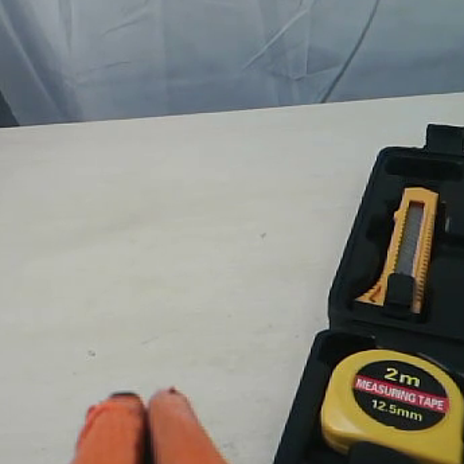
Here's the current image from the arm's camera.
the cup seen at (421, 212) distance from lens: Not found
